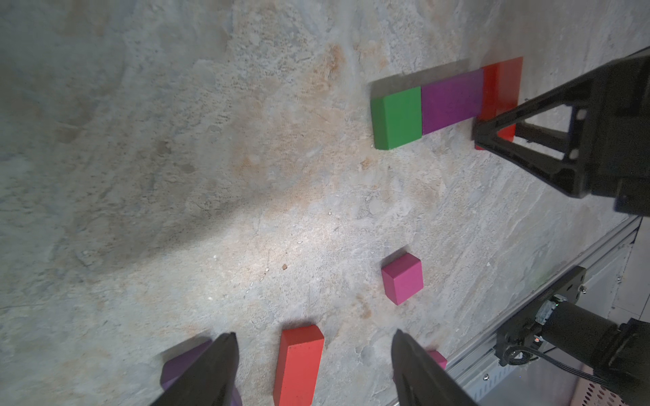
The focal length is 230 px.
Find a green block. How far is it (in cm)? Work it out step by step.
Pixel: (396, 110)
Edges: (372, 121), (421, 116)
Size in pixels = sqrt((421 - 372)**2 + (121 - 116)**2) = 49 px
Physical size ~ 3.2 cm
Depth = focal length * physical size / size in pixels = 230 * 3.2 / 49 = 15.0 cm
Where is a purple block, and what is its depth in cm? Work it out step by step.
Pixel: (452, 97)
Edges: (445, 79), (458, 121)
Size in pixels = sqrt((458 - 445)**2 + (121 - 79)**2) = 44 px
Physical size ~ 3.0 cm
Depth = focal length * physical size / size in pixels = 230 * 3.0 / 44 = 15.7 cm
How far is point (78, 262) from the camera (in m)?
0.107
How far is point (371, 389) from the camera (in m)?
0.232
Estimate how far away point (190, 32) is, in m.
0.100
